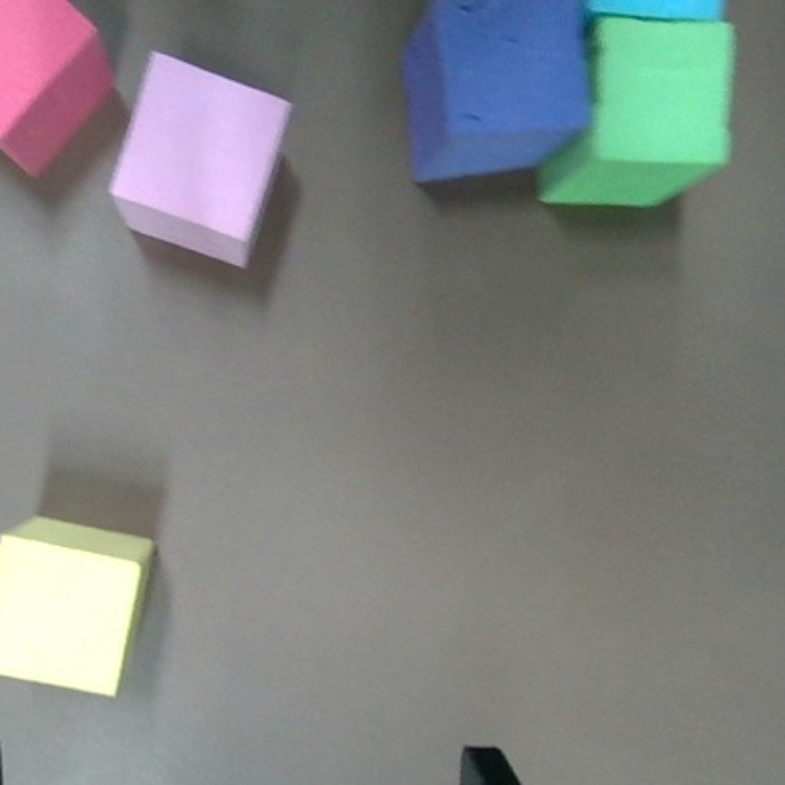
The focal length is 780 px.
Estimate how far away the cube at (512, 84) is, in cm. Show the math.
True size ≈ 8.0 cm
Edges: (407, 93), (585, 78)
Apparent size = √((585 − 407)² + (93 − 78)²) = 179 px
Distance = focal length × true size ÷ apparent size = 780 × 8.0 ÷ 179 = 34.9 cm
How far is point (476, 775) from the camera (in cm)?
13.9
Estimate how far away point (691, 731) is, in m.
0.428
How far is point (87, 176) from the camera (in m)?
0.377
